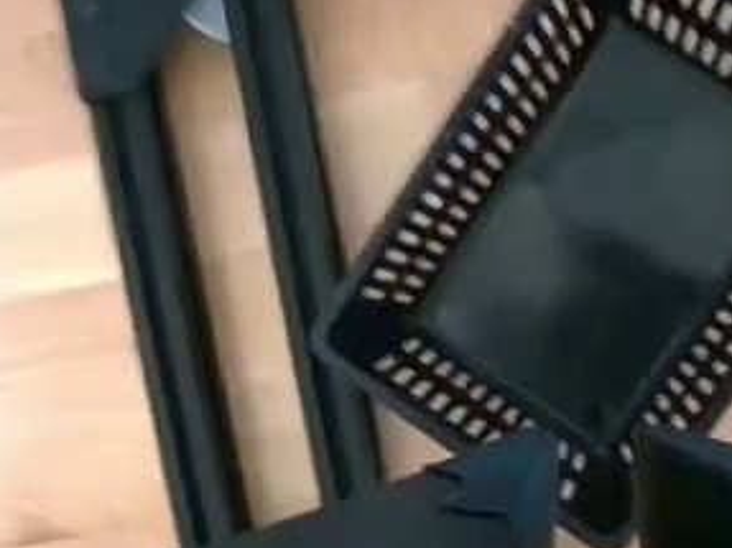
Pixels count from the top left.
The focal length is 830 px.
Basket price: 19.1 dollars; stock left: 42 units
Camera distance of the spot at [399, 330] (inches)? 11.6 inches
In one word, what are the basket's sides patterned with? Holes
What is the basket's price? 19.1 dollars
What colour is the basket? The basket is black.
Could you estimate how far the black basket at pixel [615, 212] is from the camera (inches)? 11.1 inches
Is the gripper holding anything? Nothing that can be seen
